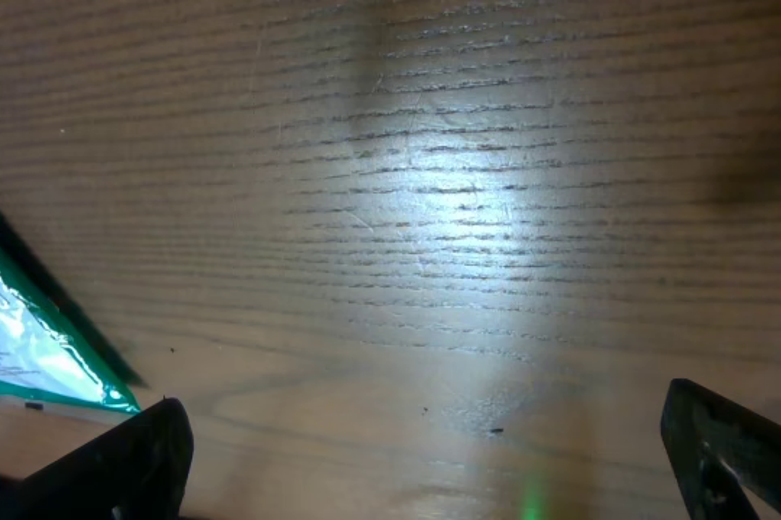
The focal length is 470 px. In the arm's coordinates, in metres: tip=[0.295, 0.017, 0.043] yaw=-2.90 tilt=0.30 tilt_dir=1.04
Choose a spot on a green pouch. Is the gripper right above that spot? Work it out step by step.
Green pouch: pixel (28, 358)
Spot straight below the gripper: (454, 265)
Error right in the image ≈ -0.180 m
Error up in the image ≈ -0.071 m
Image right, in the arm's axes = (cos(yaw), sin(yaw)) = (cos(-2.90), sin(-2.90)) = (-0.971, -0.239)
Image up, in the arm's axes = (-sin(yaw), cos(yaw)) = (0.239, -0.971)
Move = error right · image right + error up · image up = -0.180 · (-0.971, -0.239) + (-0.071) · (0.239, -0.971) = (0.158, 0.112) m
Goal = tip + move = (0.295, 0.017) + (0.158, 0.112) = (0.453, 0.129) m
Distance to move = √(0.158² + 0.112²) = 0.194 m
Lined up (within 0.02 m)? 0.194 ≥ 0.02, so no
